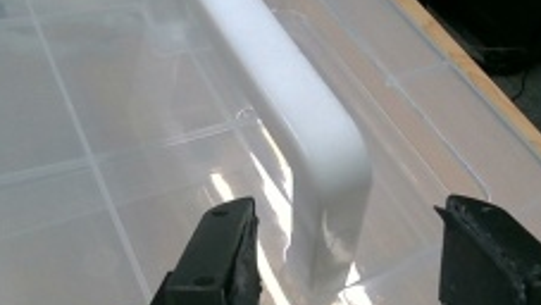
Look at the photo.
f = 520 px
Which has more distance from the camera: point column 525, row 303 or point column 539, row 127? point column 539, row 127
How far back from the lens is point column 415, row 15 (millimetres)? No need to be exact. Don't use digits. five hundred forty-one millimetres
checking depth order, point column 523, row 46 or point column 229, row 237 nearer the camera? point column 229, row 237
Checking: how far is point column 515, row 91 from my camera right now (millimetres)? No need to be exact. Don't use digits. one thousand five hundred sixty-nine millimetres
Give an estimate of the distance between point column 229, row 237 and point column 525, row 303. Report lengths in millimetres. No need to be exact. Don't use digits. forty-seven millimetres
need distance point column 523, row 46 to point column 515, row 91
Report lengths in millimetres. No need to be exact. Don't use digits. one hundred thirty-seven millimetres
